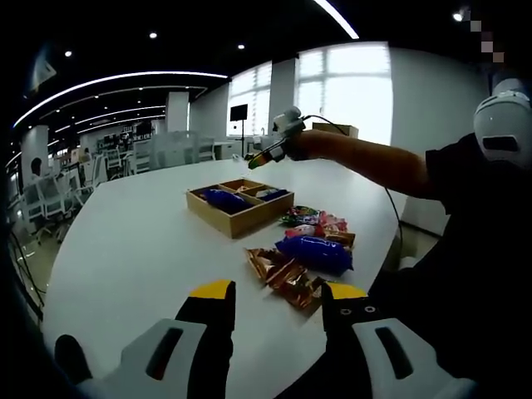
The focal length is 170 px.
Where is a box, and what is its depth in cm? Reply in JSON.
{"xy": [241, 224], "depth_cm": 32.6}
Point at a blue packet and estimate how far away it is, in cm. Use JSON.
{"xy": [318, 253], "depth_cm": 23.5}
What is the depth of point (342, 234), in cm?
31.1
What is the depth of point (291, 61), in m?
2.495
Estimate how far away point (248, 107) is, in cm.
364.3
